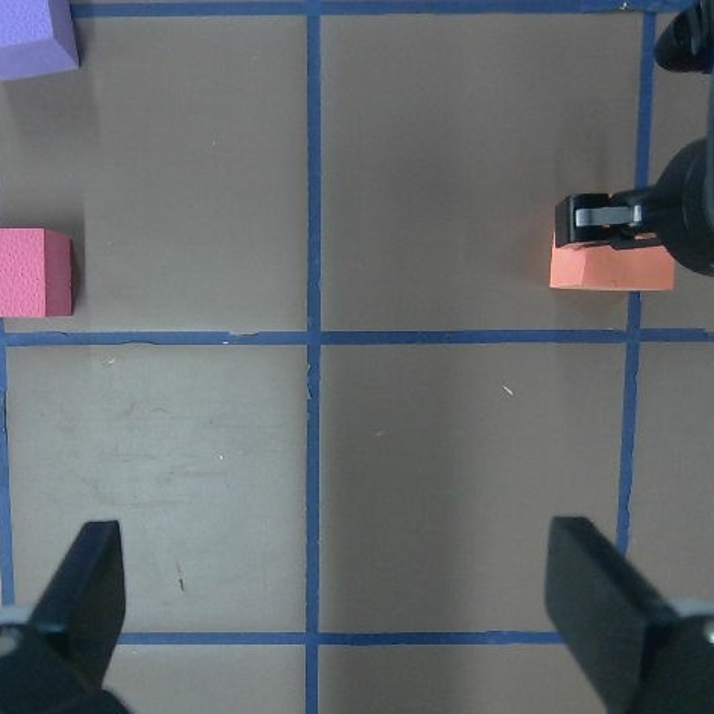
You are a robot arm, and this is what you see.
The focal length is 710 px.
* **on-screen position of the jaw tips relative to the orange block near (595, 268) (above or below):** below
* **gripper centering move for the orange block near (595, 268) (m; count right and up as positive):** (0.186, 0.034)
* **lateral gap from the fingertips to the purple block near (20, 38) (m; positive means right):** -0.187
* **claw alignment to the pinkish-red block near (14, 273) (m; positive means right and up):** (-0.197, 0.031)
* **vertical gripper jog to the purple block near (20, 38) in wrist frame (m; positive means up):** 0.179
